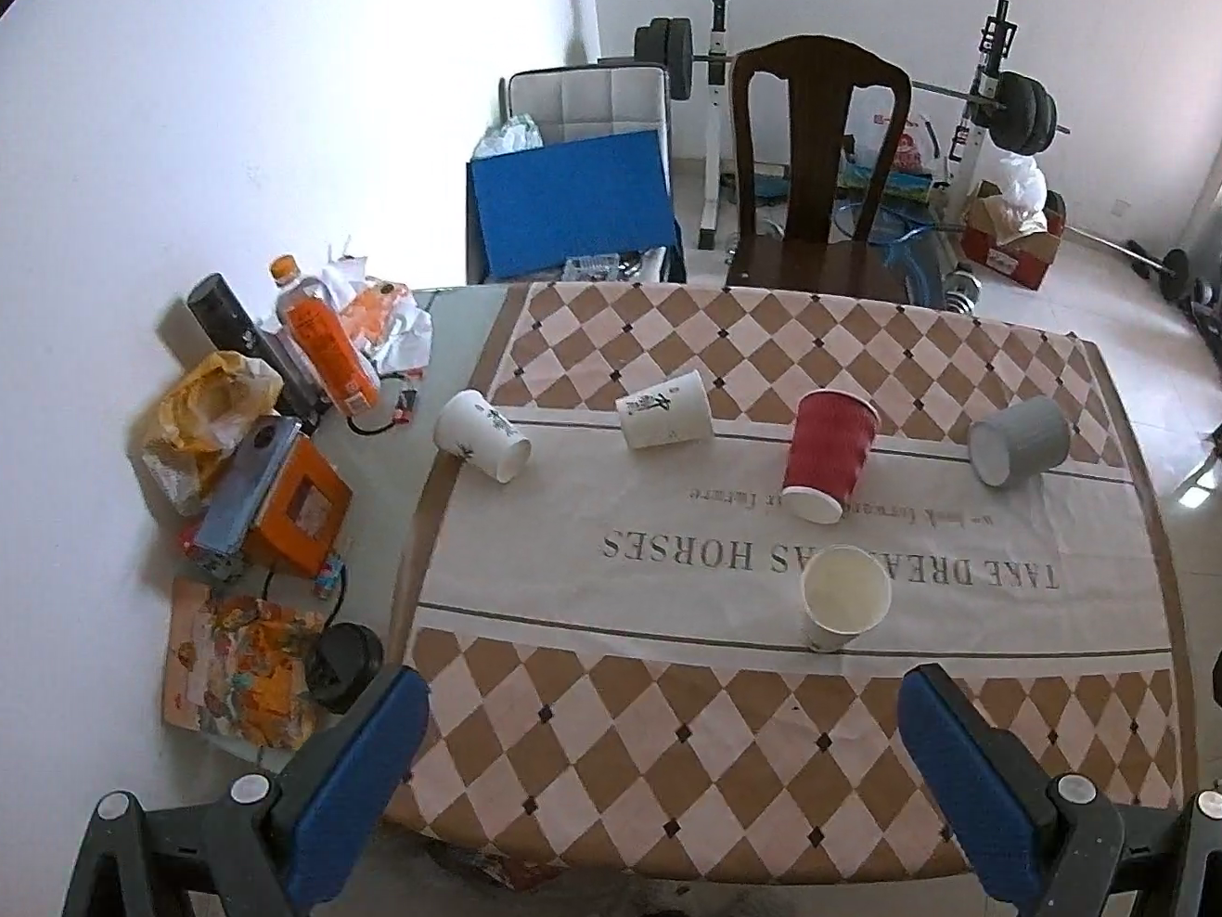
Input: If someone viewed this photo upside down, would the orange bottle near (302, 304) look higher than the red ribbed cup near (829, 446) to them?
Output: no
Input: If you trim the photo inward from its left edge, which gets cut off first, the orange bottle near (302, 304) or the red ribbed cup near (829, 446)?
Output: the orange bottle
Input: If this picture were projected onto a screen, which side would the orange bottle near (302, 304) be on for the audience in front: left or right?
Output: left
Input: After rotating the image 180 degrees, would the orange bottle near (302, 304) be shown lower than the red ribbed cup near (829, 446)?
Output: yes
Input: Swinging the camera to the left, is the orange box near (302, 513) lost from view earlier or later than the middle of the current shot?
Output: later
